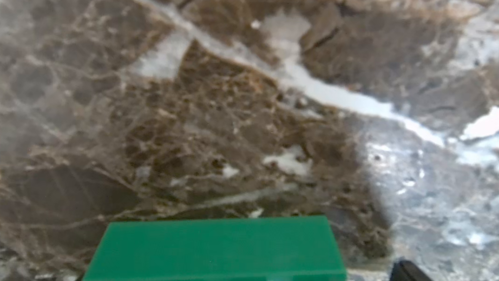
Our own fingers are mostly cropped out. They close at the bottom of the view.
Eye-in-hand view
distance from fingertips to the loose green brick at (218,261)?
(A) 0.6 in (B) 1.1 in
B
